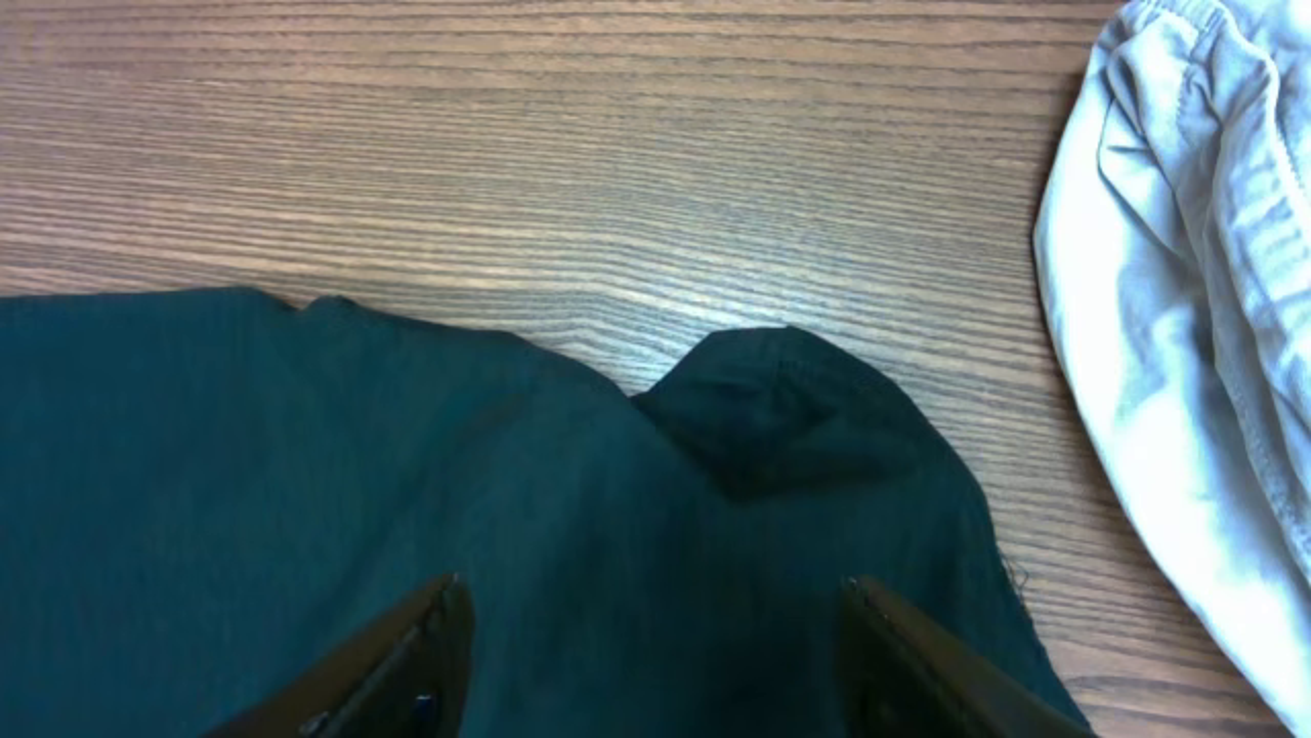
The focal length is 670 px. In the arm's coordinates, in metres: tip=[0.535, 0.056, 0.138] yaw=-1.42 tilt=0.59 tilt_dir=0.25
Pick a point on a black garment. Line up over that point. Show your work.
Black garment: pixel (275, 460)
Going straight down, the gripper lands at: (675, 536)
Offset right in the picture ≈ -0.152 m
Offset up in the picture ≈ 0.022 m
Picture right, in the arm's axes = (cos(yaw), sin(yaw)) = (cos(-1.42), sin(-1.42)) = (0.150, -0.989)
Picture up, in the arm's axes = (-sin(yaw), cos(yaw)) = (0.989, 0.150)
Move = offset right × picture right + offset up × picture up = -0.152 × (0.150, -0.989) + 0.022 × (0.989, 0.150) = (-0.001, 0.154) m
Goal = tip + move = (0.535, 0.056) + (-0.001, 0.154) = (0.534, 0.210) m
Length of the move = √((-0.001)² + 0.154²) = 0.154 m
Lined up before moving (within 0.02 m)? 0.154 ≥ 0.02, so no
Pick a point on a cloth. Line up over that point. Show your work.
Cloth: pixel (1172, 244)
Going straight down, the gripper lands at: (675, 536)
Offset right in the picture ≈ 0.153 m
Offset up in the picture ≈ 0.089 m
Picture right, in the arm's axes = (cos(yaw), sin(yaw)) = (cos(-1.42), sin(-1.42)) = (0.150, -0.989)
Picture up, in the arm's axes = (-sin(yaw), cos(yaw)) = (0.989, 0.150)
Move = offset right × picture right + offset up × picture up = 0.153 × (0.150, -0.989) + 0.089 × (0.989, 0.150) = (0.111, -0.138) m
Goal = tip + move = (0.535, 0.056) + (0.111, -0.138) = (0.646, -0.082) m
Length of the move = √(0.111² + (-0.138)²) = 0.177 m
Lined up before moving (within 0.02 m)? 0.177 ≥ 0.02, so no
